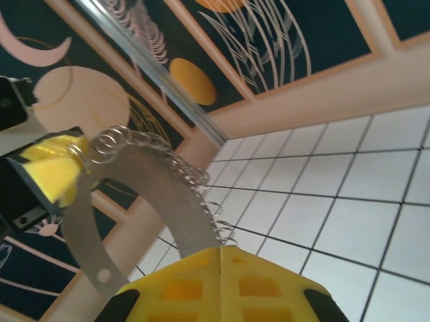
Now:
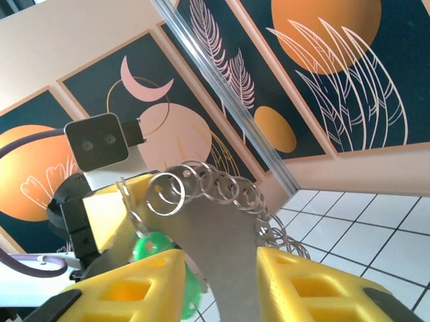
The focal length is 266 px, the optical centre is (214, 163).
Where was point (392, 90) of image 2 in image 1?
[289, 20]
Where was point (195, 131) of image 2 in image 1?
[109, 95]
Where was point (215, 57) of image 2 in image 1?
[114, 7]
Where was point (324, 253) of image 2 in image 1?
[254, 192]
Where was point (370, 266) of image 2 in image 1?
[292, 192]
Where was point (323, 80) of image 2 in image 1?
[228, 19]
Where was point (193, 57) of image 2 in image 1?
[89, 10]
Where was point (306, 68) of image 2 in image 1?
[209, 7]
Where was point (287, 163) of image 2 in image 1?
[212, 116]
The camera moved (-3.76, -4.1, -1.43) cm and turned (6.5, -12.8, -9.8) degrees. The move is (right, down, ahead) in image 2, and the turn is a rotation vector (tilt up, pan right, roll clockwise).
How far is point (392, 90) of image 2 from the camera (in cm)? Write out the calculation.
In image 1: (289, 20)
Lens distortion: small
With the camera's turn undone = (289, 20) rotated by (-6.5, 12.8, 9.8) degrees = (375, 65)
Disparity in y = 65 − 90 = -25 px
Pixels from centre = 65 − 163 = -98 px
Depth = (focal length × move down − pixels from centre × move ahead) ÷ disparity = (266 × (-4.1) − (-98) × (-1.43)) ÷ (-25) = (-1090.6 − 140.14) ÷ (-25) = -1230.74 ÷ (-25) = 49.2 cm
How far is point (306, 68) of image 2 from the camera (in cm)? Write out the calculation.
In image 1: (209, 7)
Lens distortion: small
With the camera's turn undone = (209, 7) rotated by (-6.5, 12.8, 9.8) degrees = (291, 47)
Disparity in y = 47 − 68 = -21 px
Pixels from centre = 47 − 163 = -116 px
Depth = (focal length × move down − pixels from centre × move ahead) ÷ disparity = (266 × (-4.1) − (-116) × (-1.43)) ÷ (-21) = (-1090.6 − 165.88) ÷ (-21) = -1256.48 ÷ (-21) = 59.8 cm
